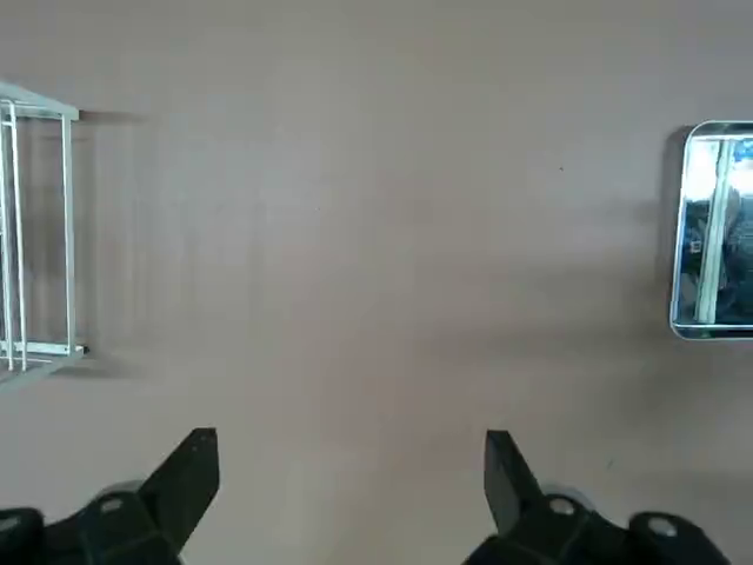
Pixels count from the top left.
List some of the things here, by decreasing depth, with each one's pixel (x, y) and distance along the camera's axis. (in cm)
1. silver metal tray: [712, 288], 56.8 cm
2. white wire rack: [22, 359], 53.2 cm

